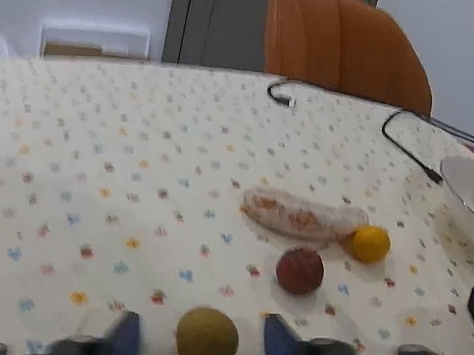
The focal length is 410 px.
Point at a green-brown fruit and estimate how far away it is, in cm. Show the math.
Position in the image: (207, 340)
Edge pixels: (176, 346), (239, 339)
Size in pixels = sqrt((239 - 176)**2 + (346 - 339)**2) = 63 px
Real size ~ 2.5 cm
Distance from the camera = focal length * real size / size in pixels = 410 * 2.5 / 63 = 16.3 cm
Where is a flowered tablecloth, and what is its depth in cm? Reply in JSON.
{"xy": [1, 212], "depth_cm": 21.5}
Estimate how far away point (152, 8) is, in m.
1.487
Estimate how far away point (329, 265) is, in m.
0.236
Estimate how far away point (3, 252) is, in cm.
19.2
